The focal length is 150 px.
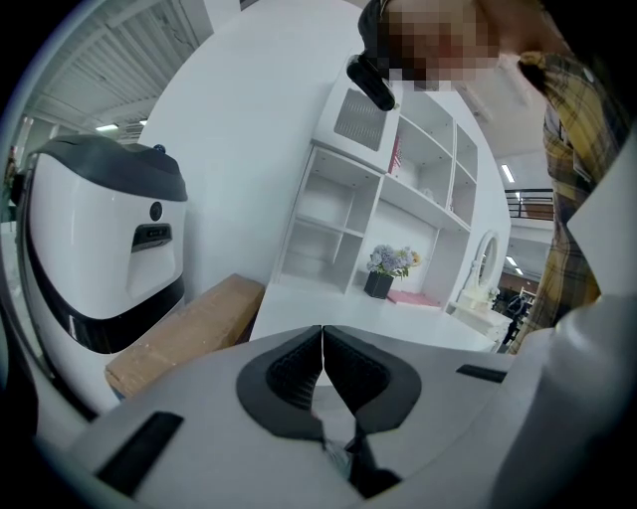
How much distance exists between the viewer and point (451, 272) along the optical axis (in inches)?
28.96

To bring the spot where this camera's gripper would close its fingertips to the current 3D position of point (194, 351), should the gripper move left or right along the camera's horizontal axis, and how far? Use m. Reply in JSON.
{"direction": "left", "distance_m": 0.255}

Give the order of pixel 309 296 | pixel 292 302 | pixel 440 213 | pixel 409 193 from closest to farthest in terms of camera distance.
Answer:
1. pixel 292 302
2. pixel 309 296
3. pixel 409 193
4. pixel 440 213

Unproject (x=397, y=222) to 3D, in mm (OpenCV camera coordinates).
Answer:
(463, -184, 819)

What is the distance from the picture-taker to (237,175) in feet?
2.019

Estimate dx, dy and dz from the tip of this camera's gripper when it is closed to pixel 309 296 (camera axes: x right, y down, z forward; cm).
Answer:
(-4.1, 8.8, 36.4)

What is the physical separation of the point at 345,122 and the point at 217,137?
630 millimetres

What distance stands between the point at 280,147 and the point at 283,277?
610 mm

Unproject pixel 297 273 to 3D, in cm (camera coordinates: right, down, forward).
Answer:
(-9.8, 9.1, 65.0)

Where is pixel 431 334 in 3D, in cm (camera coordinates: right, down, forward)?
(38.7, 28.2, 40.9)

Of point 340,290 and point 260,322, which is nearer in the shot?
point 260,322

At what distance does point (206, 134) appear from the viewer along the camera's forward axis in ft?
1.767

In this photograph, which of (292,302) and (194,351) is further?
(292,302)

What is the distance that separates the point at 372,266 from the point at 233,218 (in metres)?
0.664

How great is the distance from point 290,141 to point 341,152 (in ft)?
1.122

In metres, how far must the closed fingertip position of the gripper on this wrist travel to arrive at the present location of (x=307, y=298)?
0.363

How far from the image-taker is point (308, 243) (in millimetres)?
732

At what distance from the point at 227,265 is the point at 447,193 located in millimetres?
1159

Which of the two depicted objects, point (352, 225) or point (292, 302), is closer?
point (292, 302)

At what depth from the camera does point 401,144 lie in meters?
0.643

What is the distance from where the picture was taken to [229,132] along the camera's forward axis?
56.2 cm

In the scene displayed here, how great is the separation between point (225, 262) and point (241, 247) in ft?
0.394

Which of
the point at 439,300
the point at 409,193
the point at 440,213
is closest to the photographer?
the point at 409,193

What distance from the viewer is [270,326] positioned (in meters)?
0.282

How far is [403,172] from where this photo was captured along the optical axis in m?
0.764

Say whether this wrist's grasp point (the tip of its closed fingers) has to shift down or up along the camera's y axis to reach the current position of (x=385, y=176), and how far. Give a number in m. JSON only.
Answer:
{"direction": "up", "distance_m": 0.349}

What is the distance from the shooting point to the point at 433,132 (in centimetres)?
67.3
